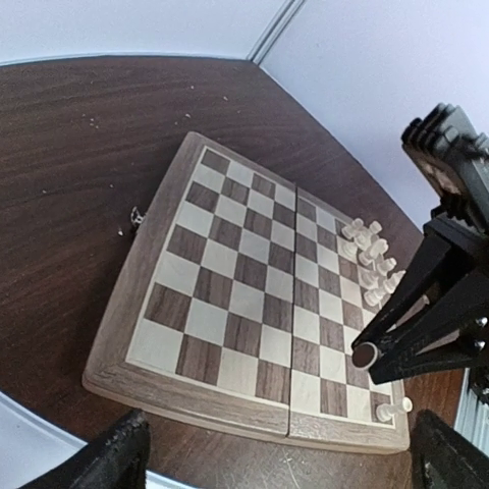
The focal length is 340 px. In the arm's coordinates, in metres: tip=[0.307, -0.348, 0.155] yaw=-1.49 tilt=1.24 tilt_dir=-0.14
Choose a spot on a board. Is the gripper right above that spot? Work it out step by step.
Board: pixel (235, 311)
Spot straight below the gripper: (161, 467)
Error right in the picture ≈ 0.031 m
Error up in the picture ≈ 0.121 m
Picture right, in the arm's axes = (cos(yaw), sin(yaw)) = (cos(-1.49), sin(-1.49)) = (0.081, -0.997)
Picture up, in the arm's axes = (-sin(yaw), cos(yaw)) = (0.997, 0.081)
Move = error right × picture right + error up × picture up = 0.031 × (0.081, -0.997) + 0.121 × (0.997, 0.081) = (0.123, -0.021) m
New position = tip + move = (0.307, -0.348) + (0.123, -0.021) = (0.430, -0.369) m
Length of the move = √(0.123² + (-0.021)²) = 0.125 m
Lined up (within 0.02 m)? 0.125 ≥ 0.02, so no
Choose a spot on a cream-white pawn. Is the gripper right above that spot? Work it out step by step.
Cream-white pawn: pixel (385, 412)
Spot straight below the gripper: (161, 467)
Error right in the picture ≈ 0.180 m
Error up in the picture ≈ 0.061 m
Picture right, in the arm's axes = (cos(yaw), sin(yaw)) = (cos(-1.49), sin(-1.49)) = (0.081, -0.997)
Picture up, in the arm's axes = (-sin(yaw), cos(yaw)) = (0.997, 0.081)
Move = error right × picture right + error up × picture up = 0.180 × (0.081, -0.997) + 0.061 × (0.997, 0.081) = (0.075, -0.175) m
New position = tip + move = (0.307, -0.348) + (0.075, -0.175) = (0.382, -0.523) m
Length of the move = √(0.075² + (-0.175)²) = 0.190 m
Lined up (within 0.02 m)? 0.190 ≥ 0.02, so no
